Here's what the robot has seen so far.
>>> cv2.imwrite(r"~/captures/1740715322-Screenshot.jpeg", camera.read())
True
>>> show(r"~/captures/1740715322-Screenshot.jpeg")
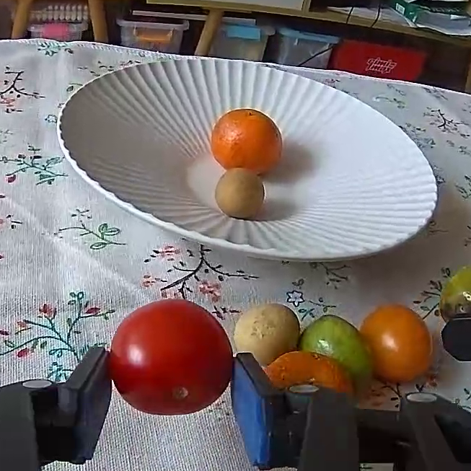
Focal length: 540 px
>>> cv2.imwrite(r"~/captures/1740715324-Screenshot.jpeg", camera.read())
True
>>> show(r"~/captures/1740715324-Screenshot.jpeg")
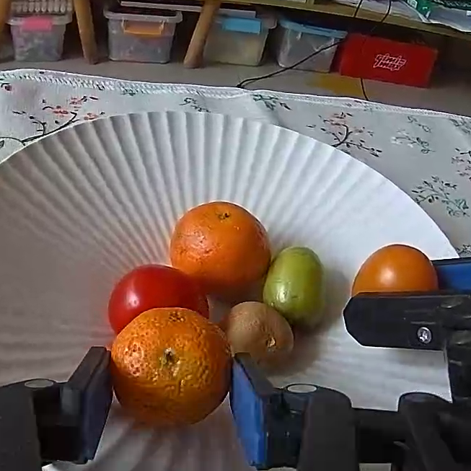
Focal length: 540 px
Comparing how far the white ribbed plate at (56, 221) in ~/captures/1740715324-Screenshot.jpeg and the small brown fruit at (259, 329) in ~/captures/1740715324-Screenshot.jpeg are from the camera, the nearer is the small brown fruit.
